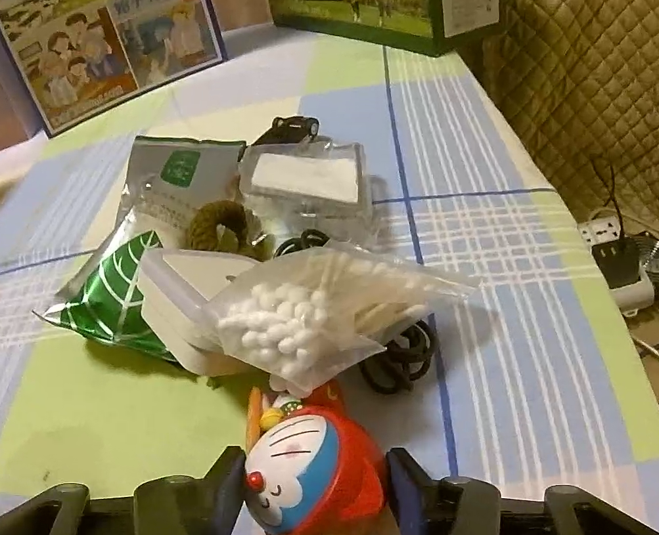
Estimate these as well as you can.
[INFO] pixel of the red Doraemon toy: (310,478)
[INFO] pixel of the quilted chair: (606,32)
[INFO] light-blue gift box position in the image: no light-blue gift box in this image
